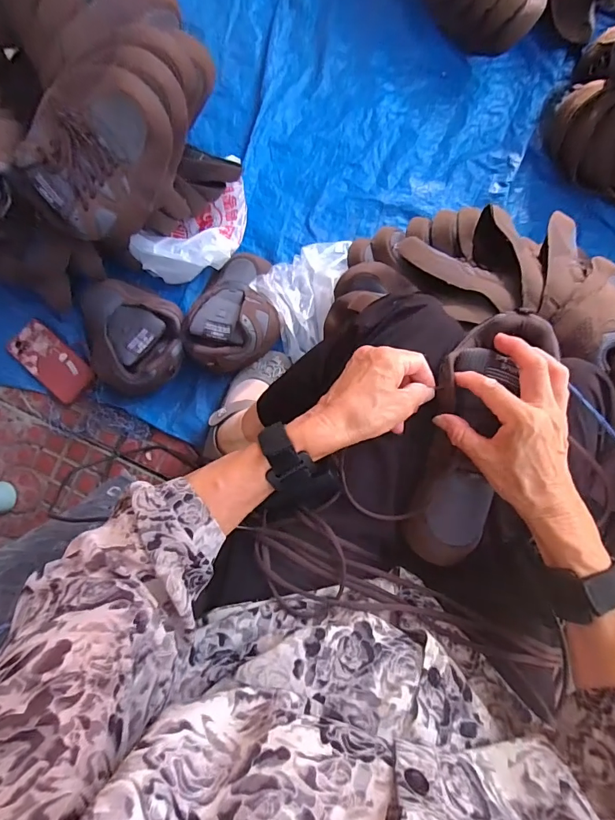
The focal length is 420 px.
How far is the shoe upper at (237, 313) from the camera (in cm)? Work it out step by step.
Edges: (236, 254), (236, 373)
Real size across the view ≈ 20.1 cm
Size in pixels = 373 − 254 = 119 px
Distance = focal length × real size / size in pixels = 420 × 20.1 / 119 = 70.9 cm
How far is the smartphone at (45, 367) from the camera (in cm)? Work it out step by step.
Edges: (19, 332), (83, 392)
Real size across the view ≈ 15.6 cm
Size in pixels = √((83 − 19)² + (392 − 332)²) = 88 px
Distance = focal length × real size / size in pixels = 420 × 15.6 / 88 = 74.5 cm
